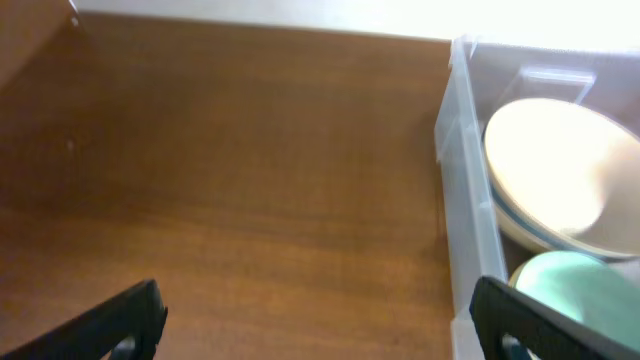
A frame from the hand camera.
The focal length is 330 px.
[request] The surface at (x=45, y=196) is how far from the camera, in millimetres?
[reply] 404 mm
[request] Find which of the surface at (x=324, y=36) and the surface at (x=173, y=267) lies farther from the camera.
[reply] the surface at (x=324, y=36)
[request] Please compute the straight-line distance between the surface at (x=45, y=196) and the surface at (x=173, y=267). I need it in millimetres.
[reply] 204 mm
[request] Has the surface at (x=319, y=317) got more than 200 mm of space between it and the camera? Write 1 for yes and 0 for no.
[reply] 1
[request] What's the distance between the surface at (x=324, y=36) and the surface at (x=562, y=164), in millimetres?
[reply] 429 mm
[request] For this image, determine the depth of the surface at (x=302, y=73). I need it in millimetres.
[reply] 536 mm
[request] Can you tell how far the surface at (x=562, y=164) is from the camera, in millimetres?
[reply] 408 mm
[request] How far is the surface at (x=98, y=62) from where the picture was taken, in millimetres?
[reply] 546 mm
